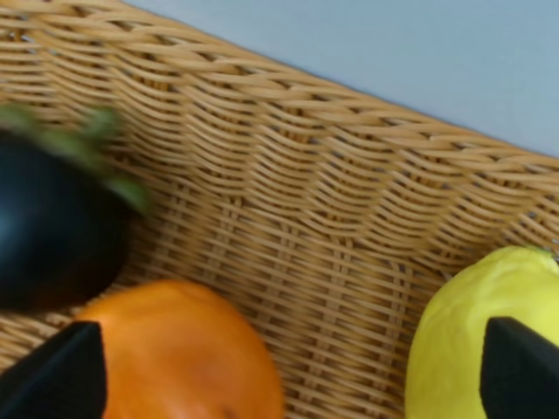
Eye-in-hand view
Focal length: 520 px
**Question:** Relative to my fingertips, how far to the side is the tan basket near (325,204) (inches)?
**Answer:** 0.5 inches right.

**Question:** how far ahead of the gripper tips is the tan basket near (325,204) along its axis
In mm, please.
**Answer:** 85 millimetres.

